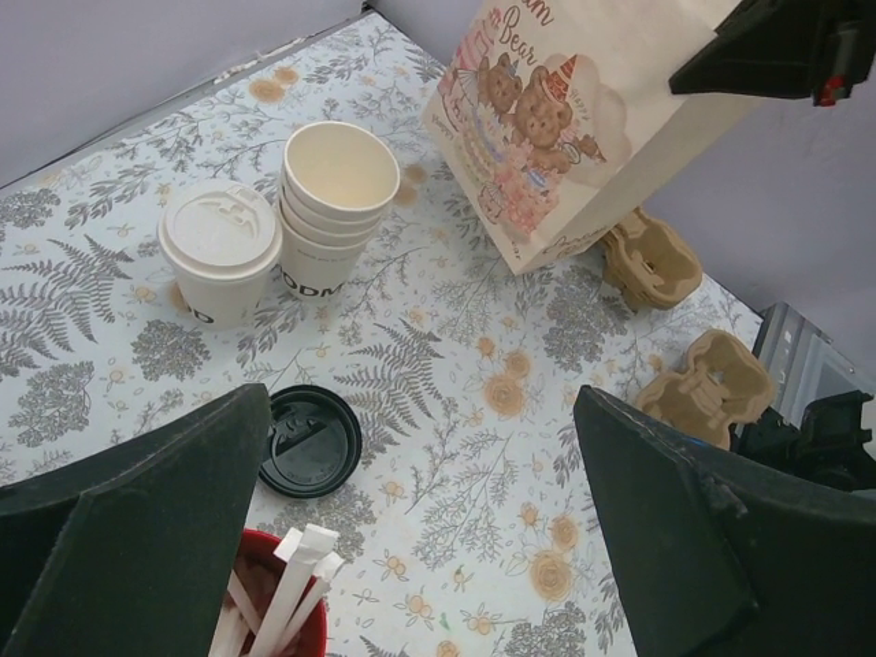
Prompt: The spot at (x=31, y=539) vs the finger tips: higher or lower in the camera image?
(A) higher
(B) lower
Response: (B) lower

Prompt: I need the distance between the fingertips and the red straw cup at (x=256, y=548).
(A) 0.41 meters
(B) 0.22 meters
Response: (B) 0.22 meters

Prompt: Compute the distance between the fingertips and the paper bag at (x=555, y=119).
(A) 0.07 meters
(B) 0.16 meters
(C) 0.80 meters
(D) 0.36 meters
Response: (D) 0.36 meters

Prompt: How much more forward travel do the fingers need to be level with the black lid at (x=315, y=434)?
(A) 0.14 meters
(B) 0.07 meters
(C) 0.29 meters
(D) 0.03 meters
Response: (A) 0.14 meters

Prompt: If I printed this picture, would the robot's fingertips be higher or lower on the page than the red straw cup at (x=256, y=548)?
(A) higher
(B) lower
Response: (A) higher

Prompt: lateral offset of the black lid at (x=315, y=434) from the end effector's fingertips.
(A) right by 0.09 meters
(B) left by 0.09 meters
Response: (B) left by 0.09 meters

